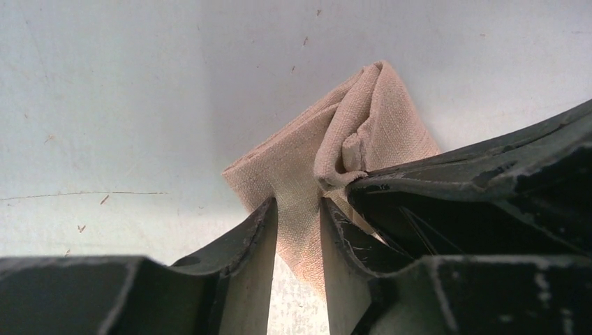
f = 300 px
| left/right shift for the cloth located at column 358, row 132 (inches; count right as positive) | 1.1 |
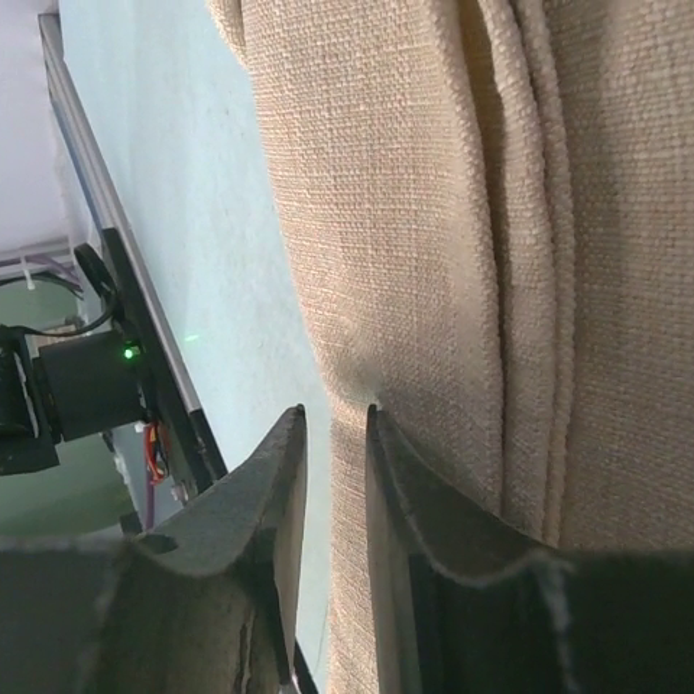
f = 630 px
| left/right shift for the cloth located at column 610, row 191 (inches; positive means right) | 1.4 |
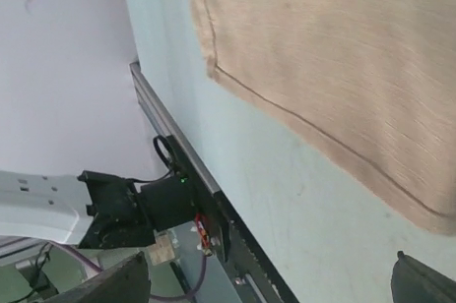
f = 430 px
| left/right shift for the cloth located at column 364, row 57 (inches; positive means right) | 1.5 |
